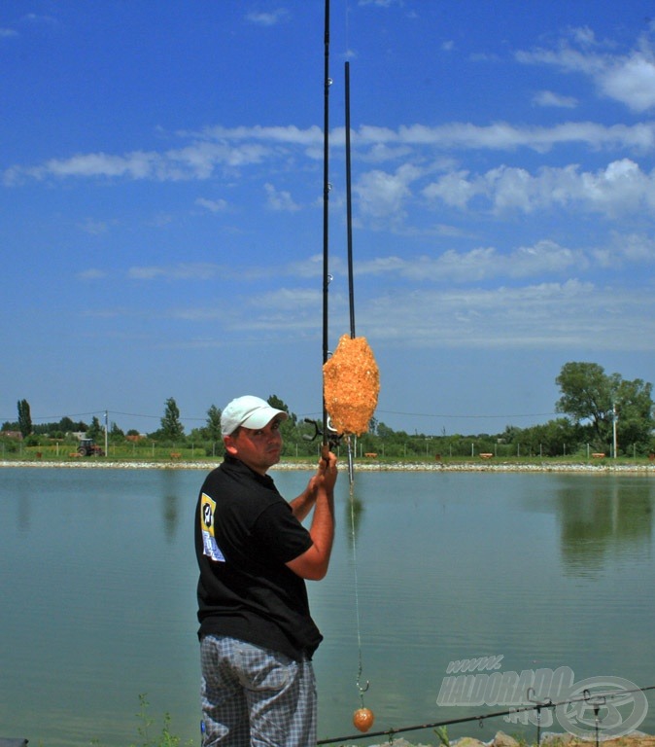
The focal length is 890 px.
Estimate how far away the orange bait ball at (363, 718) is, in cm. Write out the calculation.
Edge pixels: (363, 707), (363, 733)
Physical size: about 10.7 cm
Apparent size = 733 - 707 = 26 px
Depth = focal length * physical size / apparent size = 890 * 10.7 / 26 = 366.3 cm
